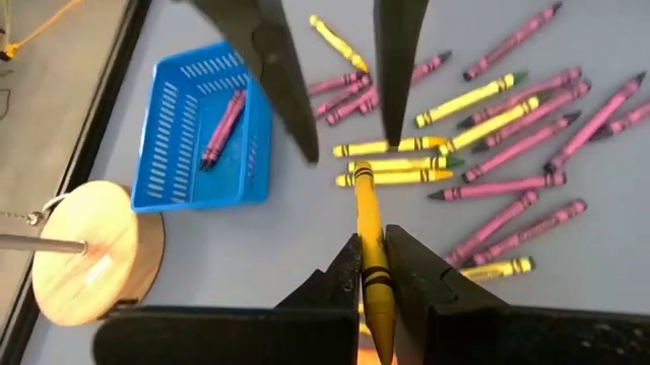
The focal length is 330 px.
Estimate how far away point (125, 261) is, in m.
0.29
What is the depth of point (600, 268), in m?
0.20
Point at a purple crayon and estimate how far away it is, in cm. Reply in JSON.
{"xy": [631, 87], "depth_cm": 22.2}
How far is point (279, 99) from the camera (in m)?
0.11
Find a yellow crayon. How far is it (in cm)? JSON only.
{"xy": [502, 84], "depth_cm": 25.2}
